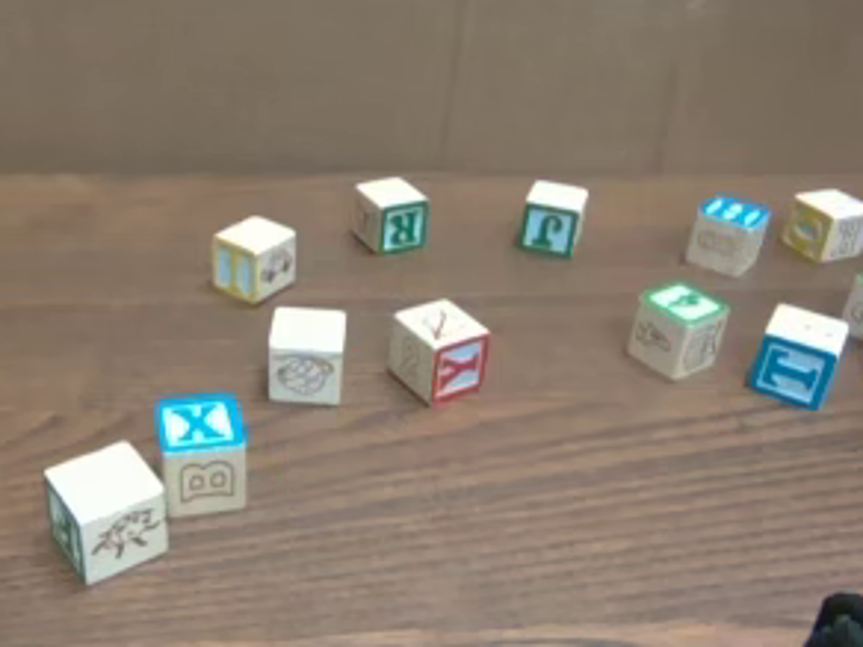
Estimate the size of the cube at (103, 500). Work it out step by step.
Real span ~ 3.9 cm
Opposite edges: (87, 457), (128, 567)
Apparent span = sqrt((128 - 87)**2 + (567 - 457)**2) = 117 px
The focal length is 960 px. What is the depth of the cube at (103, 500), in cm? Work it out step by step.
Depth = focal length * real span / apparent span = 960 * 3.9 / 117 = 32.0 cm
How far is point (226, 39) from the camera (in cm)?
58.4
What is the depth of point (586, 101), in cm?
61.3
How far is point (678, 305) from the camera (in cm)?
42.4
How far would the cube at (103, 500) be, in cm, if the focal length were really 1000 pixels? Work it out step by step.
Depth = focal length * real span / apparent span = 1000 * 3.9 / 117 = 33.3 cm
